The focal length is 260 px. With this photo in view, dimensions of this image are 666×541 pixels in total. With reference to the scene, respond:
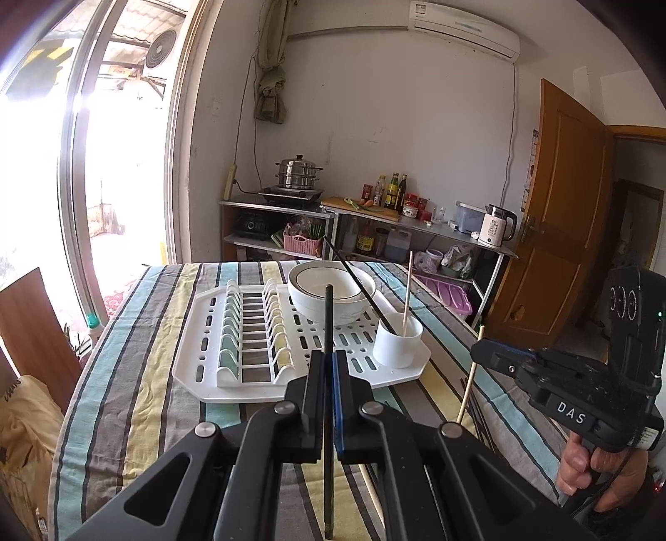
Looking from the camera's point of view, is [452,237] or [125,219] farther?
[125,219]

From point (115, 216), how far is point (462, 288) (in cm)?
348.2

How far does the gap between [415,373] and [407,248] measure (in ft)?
4.669

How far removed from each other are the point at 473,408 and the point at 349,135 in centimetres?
177.4

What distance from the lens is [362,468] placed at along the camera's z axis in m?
0.230

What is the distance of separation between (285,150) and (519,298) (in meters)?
1.970

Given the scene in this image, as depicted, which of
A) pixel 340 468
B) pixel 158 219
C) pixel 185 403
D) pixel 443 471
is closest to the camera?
pixel 443 471

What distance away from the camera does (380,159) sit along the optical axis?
1.576 meters

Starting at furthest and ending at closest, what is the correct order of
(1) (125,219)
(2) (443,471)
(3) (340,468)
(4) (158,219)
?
(1) (125,219), (4) (158,219), (3) (340,468), (2) (443,471)

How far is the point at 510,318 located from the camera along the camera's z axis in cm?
147.0

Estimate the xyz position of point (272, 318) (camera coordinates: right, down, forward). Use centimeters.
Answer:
(-10.0, 4.8, 43.2)

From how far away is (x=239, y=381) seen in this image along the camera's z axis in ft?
1.007

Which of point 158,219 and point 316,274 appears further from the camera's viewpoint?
point 158,219

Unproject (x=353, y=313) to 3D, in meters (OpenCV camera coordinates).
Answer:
(0.037, 0.035, 0.410)

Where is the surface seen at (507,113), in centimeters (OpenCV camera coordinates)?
(127.2, -127.1, 115.6)

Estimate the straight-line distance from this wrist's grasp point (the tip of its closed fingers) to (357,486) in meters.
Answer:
0.191

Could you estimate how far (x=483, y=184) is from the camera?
1460mm

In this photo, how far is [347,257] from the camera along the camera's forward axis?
180.4 centimetres

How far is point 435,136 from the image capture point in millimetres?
1409

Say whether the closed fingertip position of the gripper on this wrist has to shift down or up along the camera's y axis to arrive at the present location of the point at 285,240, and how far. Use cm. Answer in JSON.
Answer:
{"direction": "up", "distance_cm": 33.4}

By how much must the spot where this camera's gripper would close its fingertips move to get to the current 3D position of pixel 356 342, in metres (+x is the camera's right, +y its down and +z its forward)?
(0.045, 0.051, 0.294)

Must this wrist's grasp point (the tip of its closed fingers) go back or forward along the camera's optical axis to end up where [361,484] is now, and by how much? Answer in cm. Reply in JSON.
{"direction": "forward", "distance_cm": 8.2}

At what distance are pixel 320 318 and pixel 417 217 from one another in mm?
1414

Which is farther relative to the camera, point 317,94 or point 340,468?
point 317,94

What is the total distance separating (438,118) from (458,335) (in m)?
1.610

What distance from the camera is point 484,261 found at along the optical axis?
153.7cm

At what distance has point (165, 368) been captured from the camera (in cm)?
30.4
